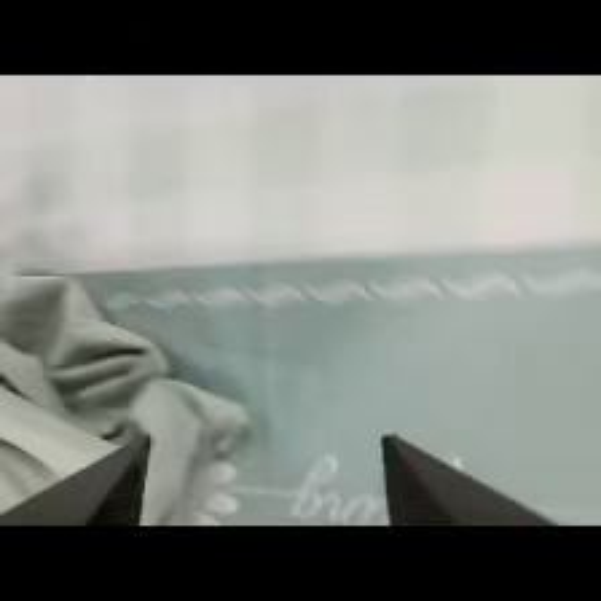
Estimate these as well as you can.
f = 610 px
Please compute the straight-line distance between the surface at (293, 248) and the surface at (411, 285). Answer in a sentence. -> The distance is about 6.8 cm.
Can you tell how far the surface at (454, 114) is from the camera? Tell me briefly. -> Looks like 29.2 cm.
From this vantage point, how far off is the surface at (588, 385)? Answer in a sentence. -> It's about 28.1 cm away.
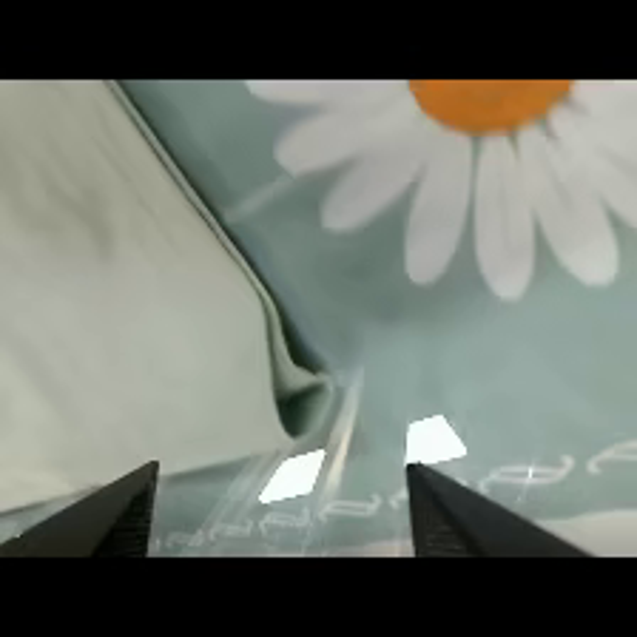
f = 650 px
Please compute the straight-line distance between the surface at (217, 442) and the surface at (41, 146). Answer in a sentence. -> The distance is about 13.8 cm.
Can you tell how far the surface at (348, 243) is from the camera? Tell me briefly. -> Looks like 20.0 cm.
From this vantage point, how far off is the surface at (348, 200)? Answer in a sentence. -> It's about 19.2 cm away.
